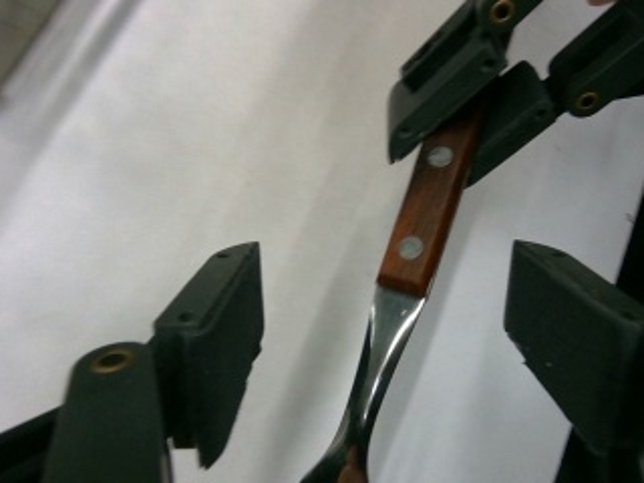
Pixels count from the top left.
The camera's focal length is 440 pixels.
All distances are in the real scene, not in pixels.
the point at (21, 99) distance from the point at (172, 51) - 6.0 centimetres
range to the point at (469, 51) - 10.3 centimetres
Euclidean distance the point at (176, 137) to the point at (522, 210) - 13.8 centimetres
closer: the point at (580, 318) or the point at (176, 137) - The point at (580, 318)
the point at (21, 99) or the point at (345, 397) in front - The point at (345, 397)
